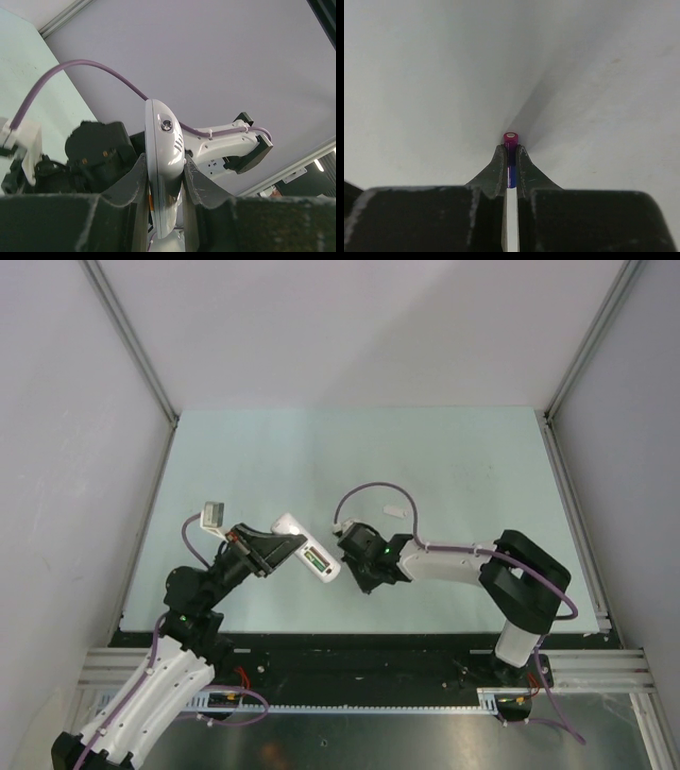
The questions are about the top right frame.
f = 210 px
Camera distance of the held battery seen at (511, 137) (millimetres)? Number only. 139
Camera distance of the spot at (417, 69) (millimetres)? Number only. 131
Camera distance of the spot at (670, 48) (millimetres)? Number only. 118
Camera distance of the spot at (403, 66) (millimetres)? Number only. 131
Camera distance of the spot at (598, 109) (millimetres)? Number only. 135
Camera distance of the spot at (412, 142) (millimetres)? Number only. 154
